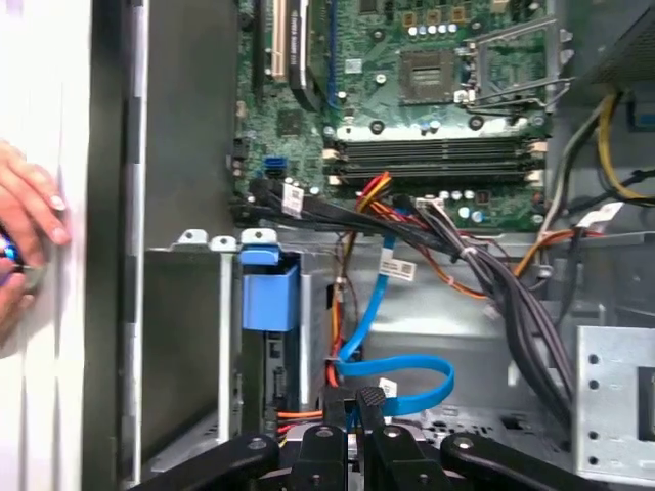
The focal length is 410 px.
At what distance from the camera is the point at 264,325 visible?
0.623ft

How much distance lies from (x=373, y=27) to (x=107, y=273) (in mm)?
272

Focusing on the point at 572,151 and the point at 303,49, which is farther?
the point at 572,151

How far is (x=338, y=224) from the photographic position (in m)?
0.260

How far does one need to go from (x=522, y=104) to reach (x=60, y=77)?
0.431 m

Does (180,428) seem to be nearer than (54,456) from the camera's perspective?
Yes

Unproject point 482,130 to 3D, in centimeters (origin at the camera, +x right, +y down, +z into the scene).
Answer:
(11.9, -9.0, 30.5)

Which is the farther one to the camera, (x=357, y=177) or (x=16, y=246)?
(x=16, y=246)

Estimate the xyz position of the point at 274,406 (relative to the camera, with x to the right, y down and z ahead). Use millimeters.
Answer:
(-24, 74, 191)

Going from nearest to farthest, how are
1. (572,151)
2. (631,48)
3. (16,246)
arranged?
(631,48) → (572,151) → (16,246)

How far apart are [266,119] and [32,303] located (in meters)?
0.303

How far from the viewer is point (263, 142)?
33.9 cm

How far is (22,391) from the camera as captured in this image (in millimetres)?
408

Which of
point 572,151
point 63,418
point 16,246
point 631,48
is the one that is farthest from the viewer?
point 63,418

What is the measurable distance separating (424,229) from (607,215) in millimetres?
99

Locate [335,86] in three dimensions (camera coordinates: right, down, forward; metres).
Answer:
(0.008, -0.132, 0.327)

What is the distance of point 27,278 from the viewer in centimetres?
38.6

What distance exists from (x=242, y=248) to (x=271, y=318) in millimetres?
36

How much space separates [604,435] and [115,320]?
0.213 meters

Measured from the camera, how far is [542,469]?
0.097 meters

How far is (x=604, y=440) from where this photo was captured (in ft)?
0.516

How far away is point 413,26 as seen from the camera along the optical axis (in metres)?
0.315

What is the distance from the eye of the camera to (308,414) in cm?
19.0
